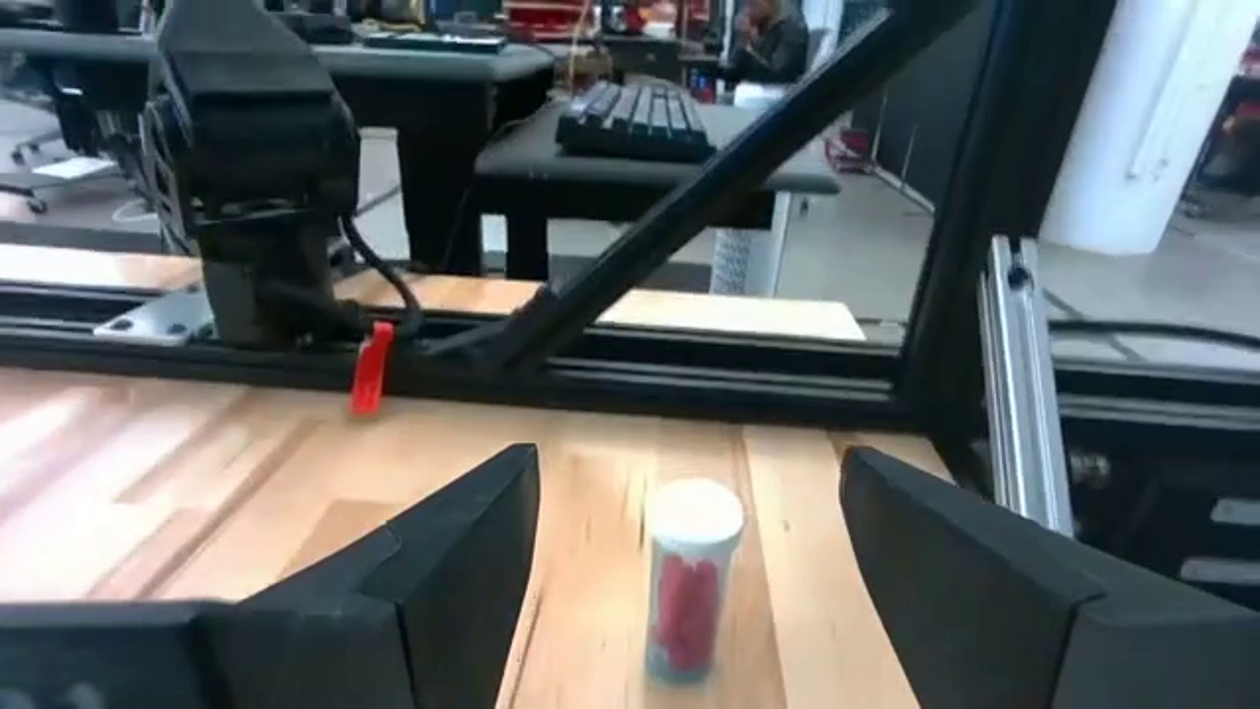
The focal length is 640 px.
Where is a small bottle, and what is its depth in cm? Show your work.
Location: (693, 505)
Opposite edges: (650, 580), (727, 580)
Size in the image = 727 − 650 = 77 px
True size ≈ 2.2 cm
Depth = focal length × true size / size in the image = 640 × 2.2 / 77 = 18.3 cm
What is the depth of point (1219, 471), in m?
0.316
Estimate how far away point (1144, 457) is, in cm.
32.1
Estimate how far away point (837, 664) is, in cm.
20.3
